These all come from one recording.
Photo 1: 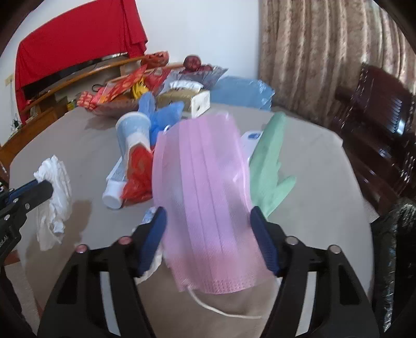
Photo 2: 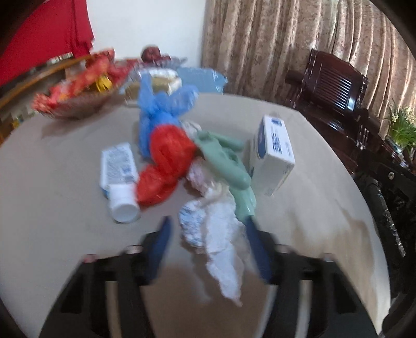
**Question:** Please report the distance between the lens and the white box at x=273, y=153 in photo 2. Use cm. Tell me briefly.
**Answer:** The camera is 13.5cm from the white box at x=273, y=153 in photo 2.

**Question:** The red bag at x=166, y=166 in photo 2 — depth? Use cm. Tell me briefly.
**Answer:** The depth is 13.6cm.

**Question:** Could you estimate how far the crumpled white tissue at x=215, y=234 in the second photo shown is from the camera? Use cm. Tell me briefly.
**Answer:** Somewhere near 10.8cm.

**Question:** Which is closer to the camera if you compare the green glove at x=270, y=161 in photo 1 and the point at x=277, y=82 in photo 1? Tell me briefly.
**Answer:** The green glove at x=270, y=161 in photo 1, I think.

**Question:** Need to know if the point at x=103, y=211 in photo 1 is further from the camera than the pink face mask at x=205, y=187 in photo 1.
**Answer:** yes

